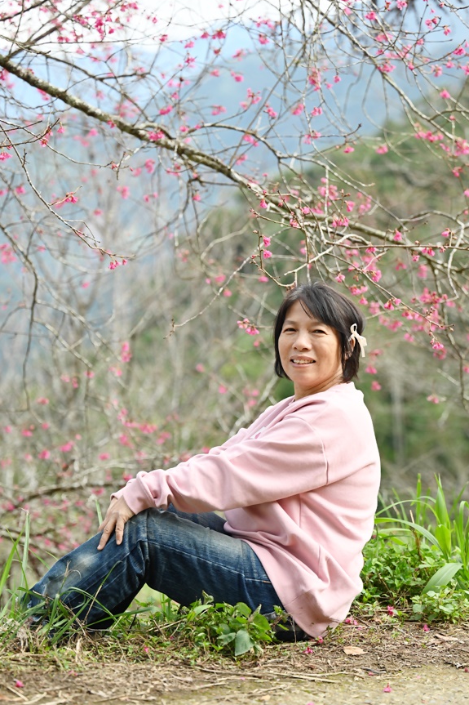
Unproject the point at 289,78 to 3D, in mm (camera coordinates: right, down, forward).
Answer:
(206, -1036, 3231)

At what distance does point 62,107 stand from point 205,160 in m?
0.90

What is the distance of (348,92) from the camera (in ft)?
11.5

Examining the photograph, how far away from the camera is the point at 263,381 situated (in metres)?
8.85

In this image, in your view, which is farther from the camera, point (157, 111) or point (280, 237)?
point (280, 237)

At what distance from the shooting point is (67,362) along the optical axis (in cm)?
837

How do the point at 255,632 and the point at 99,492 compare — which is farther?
the point at 99,492

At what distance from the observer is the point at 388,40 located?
3.04 meters

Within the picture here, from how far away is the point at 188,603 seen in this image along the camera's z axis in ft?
8.13

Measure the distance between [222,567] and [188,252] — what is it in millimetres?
3516

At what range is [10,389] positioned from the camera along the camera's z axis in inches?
318

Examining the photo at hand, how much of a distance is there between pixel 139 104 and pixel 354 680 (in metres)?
2.59

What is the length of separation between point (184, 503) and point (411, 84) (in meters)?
1.93

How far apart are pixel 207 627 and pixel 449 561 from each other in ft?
3.66

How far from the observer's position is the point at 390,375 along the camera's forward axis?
11089 mm

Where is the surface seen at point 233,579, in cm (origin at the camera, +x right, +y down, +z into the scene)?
(0, 63, 236)

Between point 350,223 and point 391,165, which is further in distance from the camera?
point 391,165

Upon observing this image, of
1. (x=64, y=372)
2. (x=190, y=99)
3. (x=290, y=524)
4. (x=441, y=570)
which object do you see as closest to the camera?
(x=290, y=524)

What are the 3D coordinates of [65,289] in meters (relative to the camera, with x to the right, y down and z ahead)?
(-1.59, -0.59, 7.99)

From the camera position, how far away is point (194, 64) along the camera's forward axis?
3.57m

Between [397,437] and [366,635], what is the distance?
10.7m

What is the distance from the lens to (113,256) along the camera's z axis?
2830 millimetres

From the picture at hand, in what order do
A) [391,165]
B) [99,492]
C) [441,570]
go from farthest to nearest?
[391,165] → [99,492] → [441,570]
